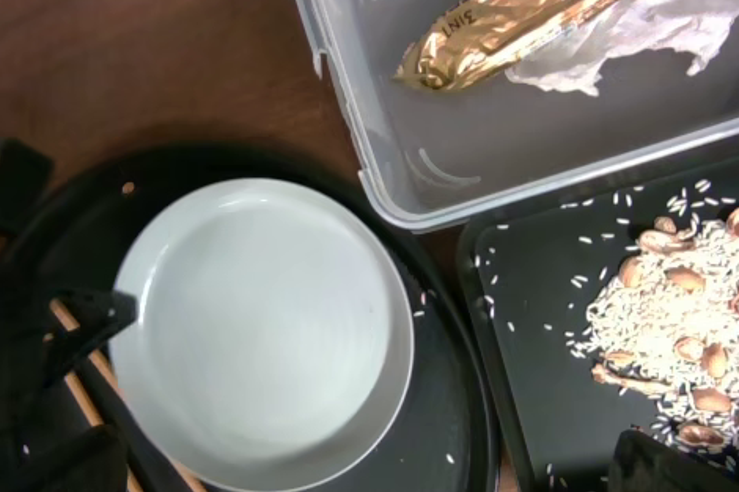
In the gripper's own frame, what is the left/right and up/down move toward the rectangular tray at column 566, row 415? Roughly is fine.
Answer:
Go 11cm right and 13cm down.
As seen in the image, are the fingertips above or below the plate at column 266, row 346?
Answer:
The fingertips appear below the plate at column 266, row 346 in the image.
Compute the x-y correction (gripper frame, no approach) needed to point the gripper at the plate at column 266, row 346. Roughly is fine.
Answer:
Move 6cm left and 11cm down.
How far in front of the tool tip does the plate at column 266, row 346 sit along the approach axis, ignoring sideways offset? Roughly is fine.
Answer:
The plate at column 266, row 346: 20cm.
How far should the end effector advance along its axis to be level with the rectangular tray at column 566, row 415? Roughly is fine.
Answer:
It's 16cm.
